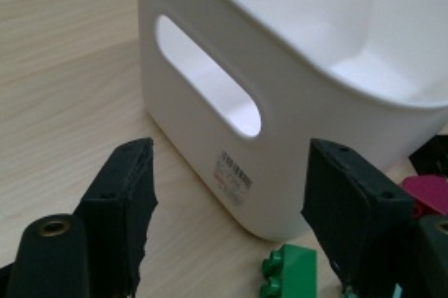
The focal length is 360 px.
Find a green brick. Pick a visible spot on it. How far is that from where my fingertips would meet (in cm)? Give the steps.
Where the fingertips would meet: at (231, 173), depth ≈ 11.4 cm
Green brick: at (294, 289), depth ≈ 19.0 cm
Forward = object depth − fingertip depth = 19.0 − 11.4 = 7.6 cm
Right of the fingertips ≈ 4.0 cm
Down from the fingertips ≈ 6.7 cm
Total distance = √(forward² + right² + down²) = √(7.6² + 4.0² + 6.7²) = 10.9 cm
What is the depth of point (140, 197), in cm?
8.4
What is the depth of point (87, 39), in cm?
32.9
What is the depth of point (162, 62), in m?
0.210
